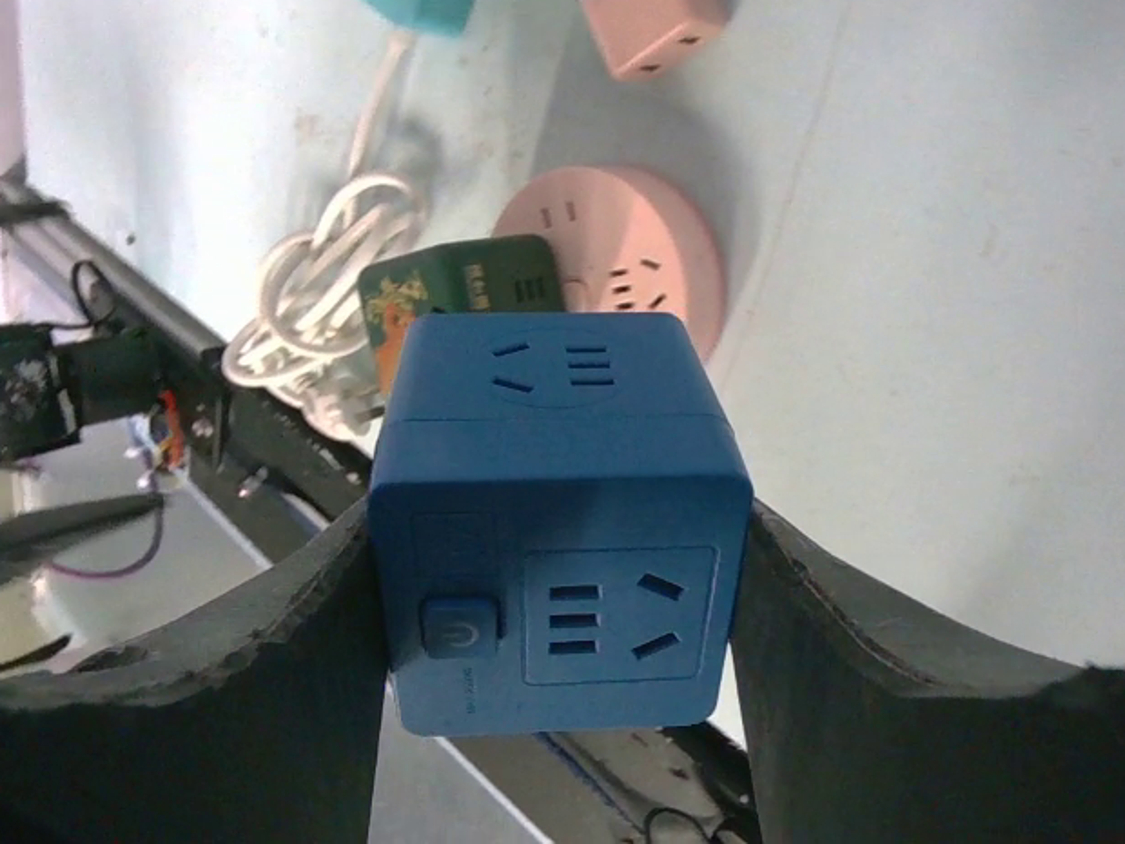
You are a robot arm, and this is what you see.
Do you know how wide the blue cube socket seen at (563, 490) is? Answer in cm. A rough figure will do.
6 cm.
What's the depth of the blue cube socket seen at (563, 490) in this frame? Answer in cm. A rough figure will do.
11 cm.
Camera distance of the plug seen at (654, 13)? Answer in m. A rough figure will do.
0.26 m.
